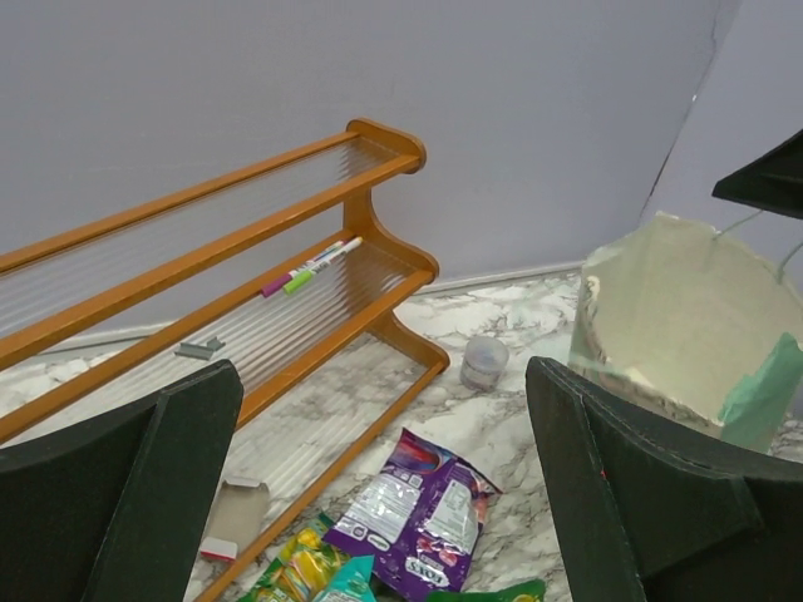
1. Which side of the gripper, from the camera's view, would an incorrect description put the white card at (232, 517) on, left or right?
right
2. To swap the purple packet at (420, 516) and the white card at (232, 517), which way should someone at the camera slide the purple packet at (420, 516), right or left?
left
